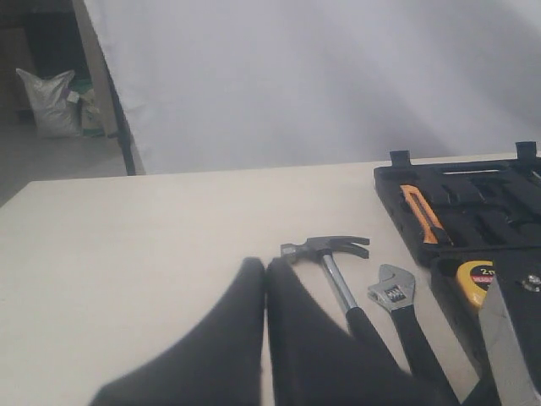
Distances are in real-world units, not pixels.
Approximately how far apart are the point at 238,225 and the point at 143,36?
1.160ft

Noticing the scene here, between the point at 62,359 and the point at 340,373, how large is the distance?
0.481 m

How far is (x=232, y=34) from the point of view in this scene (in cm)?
62.8

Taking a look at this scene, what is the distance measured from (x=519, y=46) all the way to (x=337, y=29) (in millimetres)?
245

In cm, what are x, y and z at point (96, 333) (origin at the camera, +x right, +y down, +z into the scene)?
(-18.7, 16.2, 45.6)

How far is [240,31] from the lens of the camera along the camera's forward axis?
623 mm

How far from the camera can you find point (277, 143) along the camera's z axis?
2.575 feet

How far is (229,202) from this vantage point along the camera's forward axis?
1.808 ft

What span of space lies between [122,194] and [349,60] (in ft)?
1.289

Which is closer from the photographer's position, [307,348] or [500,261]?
[307,348]

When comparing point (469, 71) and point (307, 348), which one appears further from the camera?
point (469, 71)

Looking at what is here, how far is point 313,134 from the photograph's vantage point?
0.752 metres

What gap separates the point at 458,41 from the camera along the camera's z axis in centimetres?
57.8

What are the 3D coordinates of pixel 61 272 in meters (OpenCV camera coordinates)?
(-0.257, 0.110, 0.520)

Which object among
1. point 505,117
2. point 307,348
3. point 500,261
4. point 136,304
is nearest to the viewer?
point 307,348

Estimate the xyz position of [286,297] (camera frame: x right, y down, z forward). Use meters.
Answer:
(0.004, 0.025, 0.092)

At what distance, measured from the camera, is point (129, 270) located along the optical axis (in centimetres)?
49.6

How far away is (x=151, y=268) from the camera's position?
19.29 inches

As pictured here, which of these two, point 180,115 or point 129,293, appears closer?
point 129,293

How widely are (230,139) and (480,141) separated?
1.437 feet

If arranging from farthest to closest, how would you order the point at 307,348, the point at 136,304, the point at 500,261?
the point at 136,304 → the point at 500,261 → the point at 307,348

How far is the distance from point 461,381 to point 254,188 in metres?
0.332

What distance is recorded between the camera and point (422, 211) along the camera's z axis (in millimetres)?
430
